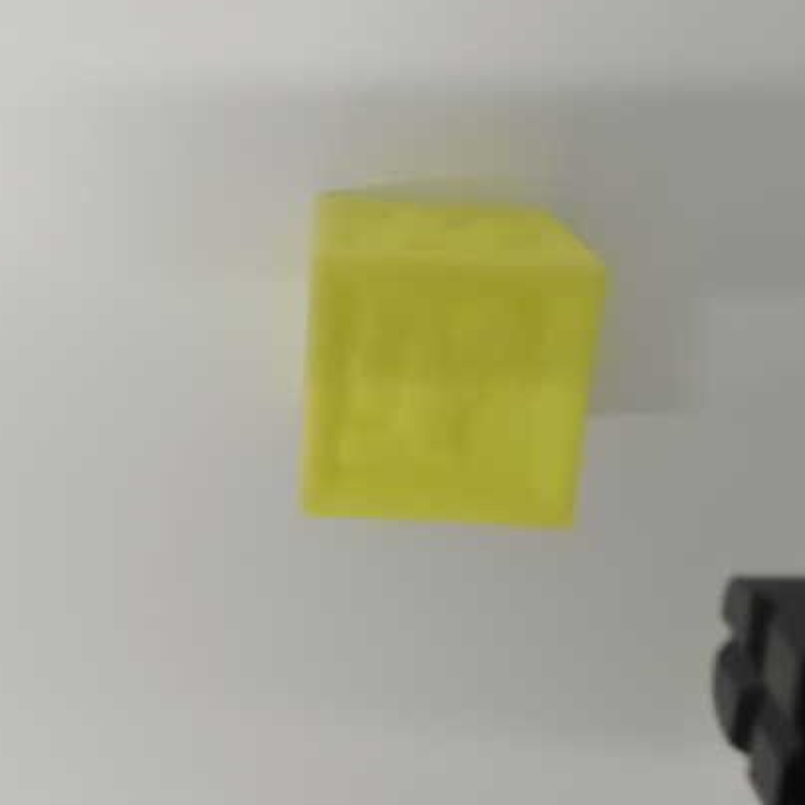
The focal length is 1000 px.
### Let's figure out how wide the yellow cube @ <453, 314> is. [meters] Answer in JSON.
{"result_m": 0.054}

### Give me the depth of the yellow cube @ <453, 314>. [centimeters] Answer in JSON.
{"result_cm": 18.9}

